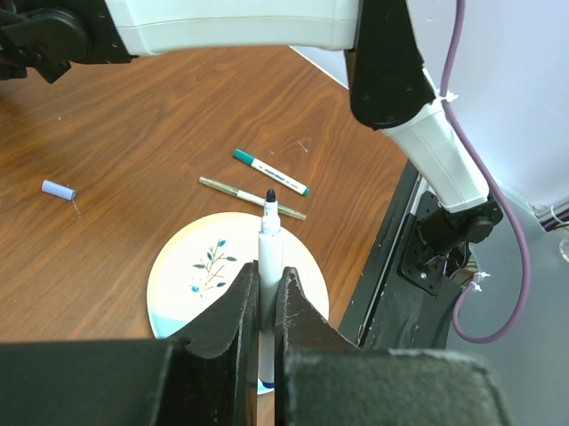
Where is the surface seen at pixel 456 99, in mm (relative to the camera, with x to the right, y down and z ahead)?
(333, -233, 689)

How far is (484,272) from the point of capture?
58.4 cm

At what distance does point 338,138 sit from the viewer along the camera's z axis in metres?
0.619

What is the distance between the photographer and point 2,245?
0.332 meters

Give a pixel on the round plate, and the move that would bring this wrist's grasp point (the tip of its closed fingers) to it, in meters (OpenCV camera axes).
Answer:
[191,275], offset (-0.101, 0.042, 0.234)

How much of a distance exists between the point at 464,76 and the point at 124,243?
654 mm

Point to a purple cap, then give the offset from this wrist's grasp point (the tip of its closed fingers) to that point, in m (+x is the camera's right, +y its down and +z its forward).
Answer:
(59, 189), offset (-0.242, -0.053, 0.223)

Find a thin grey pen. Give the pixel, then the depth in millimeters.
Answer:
(252, 197), 467 millimeters

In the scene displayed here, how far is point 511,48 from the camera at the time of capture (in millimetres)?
591

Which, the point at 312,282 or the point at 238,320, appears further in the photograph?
the point at 312,282

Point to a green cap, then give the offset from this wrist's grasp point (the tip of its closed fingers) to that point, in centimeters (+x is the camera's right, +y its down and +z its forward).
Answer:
[243, 156], offset (-5.9, -10.9, 34.9)

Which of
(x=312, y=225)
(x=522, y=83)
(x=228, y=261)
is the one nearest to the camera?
(x=228, y=261)

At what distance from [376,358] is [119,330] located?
0.361 metres

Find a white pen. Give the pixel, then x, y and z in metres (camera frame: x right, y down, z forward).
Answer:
(268, 244), at (-0.007, 0.010, 0.122)

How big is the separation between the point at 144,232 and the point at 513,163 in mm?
723

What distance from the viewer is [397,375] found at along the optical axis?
0.033 metres

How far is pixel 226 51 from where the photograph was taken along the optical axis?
616 mm

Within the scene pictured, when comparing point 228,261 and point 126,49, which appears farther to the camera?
point 228,261

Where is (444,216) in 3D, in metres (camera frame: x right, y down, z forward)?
(0.228, 0.000, 0.511)

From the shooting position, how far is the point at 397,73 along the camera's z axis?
0.268 metres

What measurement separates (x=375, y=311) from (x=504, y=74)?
1.637ft

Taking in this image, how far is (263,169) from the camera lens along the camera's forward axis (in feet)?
1.647
